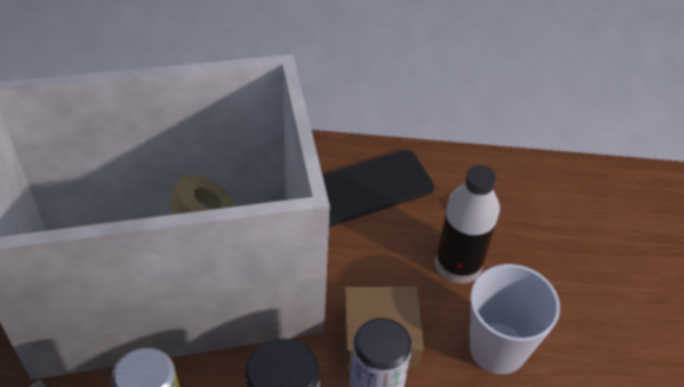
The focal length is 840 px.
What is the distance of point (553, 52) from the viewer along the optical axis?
2.481 meters

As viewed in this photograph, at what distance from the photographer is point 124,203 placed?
97.3 cm

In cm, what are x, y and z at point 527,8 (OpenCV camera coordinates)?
(57.7, -57.4, 260.6)

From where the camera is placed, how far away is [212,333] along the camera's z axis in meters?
0.868

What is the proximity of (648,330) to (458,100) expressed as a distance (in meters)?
1.465

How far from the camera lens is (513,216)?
1025 millimetres

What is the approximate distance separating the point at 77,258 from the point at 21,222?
166mm

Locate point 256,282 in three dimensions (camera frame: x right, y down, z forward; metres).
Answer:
(-0.082, 0.085, 0.812)

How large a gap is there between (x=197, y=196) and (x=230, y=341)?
0.158 meters

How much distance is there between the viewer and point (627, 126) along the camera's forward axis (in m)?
2.298

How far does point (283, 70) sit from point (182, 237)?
8.52 inches

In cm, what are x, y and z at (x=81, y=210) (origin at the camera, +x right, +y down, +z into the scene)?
(-29.3, 1.9, 96.9)

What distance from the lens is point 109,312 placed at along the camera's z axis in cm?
80.2

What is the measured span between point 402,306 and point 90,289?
315 millimetres

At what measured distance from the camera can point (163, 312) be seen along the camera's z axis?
82.0 cm

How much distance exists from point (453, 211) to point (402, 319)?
0.124m

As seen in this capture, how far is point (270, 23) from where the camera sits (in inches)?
98.73

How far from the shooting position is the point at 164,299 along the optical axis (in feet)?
2.635
